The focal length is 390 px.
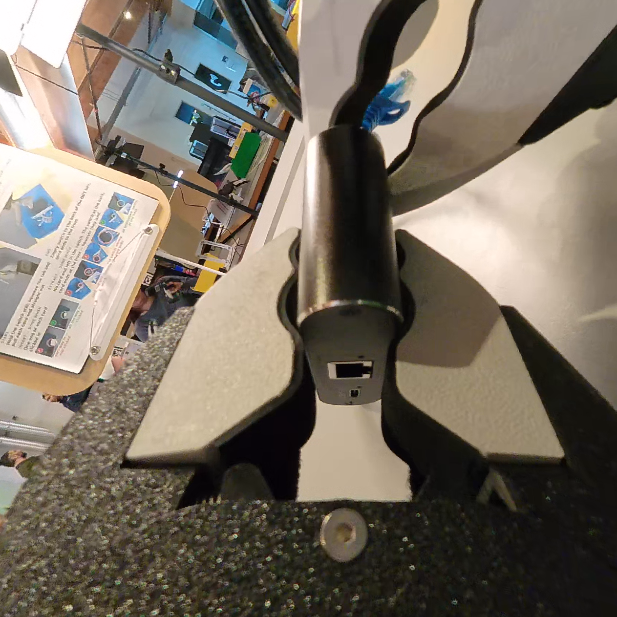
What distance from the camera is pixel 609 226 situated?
0.12 metres

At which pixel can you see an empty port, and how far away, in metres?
(353, 370), 0.096 metres

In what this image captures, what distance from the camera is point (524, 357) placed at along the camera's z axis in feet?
0.25

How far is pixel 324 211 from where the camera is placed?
85 mm

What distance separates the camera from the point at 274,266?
10.7 cm

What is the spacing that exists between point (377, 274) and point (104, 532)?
0.06 metres

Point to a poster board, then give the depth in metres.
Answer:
[5,254], 0.613 metres

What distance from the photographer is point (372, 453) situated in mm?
205

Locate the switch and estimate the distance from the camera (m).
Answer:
[348, 229], 0.082 m

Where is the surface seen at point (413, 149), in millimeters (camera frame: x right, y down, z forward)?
(30, -45, 103)

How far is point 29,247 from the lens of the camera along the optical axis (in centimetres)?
61.6

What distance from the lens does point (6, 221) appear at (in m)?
0.61

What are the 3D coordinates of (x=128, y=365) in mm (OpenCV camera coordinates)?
(-35, 10, 84)

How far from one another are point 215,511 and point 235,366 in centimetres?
2.9

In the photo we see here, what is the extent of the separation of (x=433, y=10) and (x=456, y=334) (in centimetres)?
11.9

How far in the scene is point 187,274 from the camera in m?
2.38

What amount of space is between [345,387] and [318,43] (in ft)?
0.30

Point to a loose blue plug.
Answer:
(391, 97)
